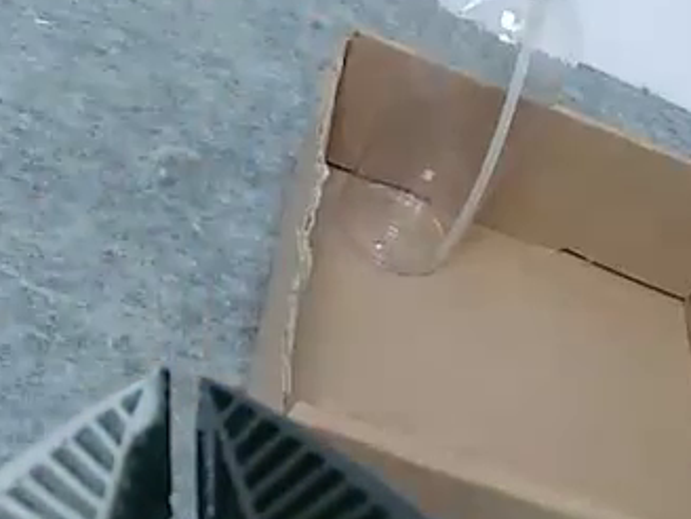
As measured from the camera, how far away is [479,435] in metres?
0.365

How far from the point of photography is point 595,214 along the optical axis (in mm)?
429

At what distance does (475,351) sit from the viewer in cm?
39.1

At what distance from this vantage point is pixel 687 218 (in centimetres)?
42.3

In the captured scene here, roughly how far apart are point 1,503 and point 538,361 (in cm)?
32.3

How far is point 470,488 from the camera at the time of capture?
24.7 cm

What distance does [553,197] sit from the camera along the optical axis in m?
0.425

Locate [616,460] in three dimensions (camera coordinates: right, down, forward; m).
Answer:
(0.104, 0.077, 0.383)

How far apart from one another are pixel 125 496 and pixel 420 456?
14.6 cm

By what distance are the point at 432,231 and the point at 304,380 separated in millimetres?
102

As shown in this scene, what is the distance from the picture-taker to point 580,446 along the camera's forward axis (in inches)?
15.00

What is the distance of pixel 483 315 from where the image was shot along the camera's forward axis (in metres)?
0.404

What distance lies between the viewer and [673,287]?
45.3 centimetres

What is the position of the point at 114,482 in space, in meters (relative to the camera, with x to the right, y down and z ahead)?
(-0.026, 0.025, 0.105)

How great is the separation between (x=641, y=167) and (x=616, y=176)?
1.0 cm

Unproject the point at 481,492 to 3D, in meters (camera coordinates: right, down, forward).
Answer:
(0.034, 0.059, 0.248)

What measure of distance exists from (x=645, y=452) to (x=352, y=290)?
0.429ft
